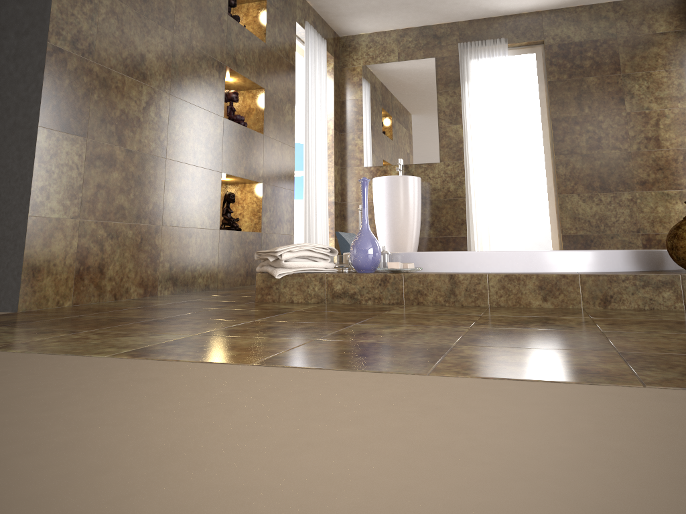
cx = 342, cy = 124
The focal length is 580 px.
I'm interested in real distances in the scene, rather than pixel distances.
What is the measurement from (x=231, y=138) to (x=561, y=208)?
311 centimetres

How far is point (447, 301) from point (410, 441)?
1.71m

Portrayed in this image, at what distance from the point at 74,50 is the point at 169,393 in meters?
2.03

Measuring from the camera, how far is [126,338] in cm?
145

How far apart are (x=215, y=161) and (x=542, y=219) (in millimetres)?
5402

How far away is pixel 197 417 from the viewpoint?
0.74m

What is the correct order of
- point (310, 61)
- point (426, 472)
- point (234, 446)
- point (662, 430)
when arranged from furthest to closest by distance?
1. point (310, 61)
2. point (662, 430)
3. point (234, 446)
4. point (426, 472)

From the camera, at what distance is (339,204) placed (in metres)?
5.81

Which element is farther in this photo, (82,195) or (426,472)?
(82,195)

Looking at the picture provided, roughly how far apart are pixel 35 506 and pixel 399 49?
18.7 ft

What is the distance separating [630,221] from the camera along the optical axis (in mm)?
5004

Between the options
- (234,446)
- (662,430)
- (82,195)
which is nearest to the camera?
(234,446)

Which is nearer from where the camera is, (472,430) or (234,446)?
(234,446)

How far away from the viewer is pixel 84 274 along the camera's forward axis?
8.18ft

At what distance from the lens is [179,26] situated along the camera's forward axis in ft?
10.9

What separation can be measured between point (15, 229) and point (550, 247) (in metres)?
6.73

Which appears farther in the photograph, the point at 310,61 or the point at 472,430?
the point at 310,61

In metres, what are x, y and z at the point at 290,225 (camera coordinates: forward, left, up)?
(4.61, 0.42, -0.81)

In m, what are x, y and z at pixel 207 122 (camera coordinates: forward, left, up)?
(3.54, 0.83, 0.01)

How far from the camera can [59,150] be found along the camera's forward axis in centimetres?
241

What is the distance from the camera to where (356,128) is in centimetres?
598

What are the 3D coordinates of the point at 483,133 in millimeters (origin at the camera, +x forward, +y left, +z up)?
(5550, -1345, -92)

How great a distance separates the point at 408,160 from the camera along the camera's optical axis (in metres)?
5.73
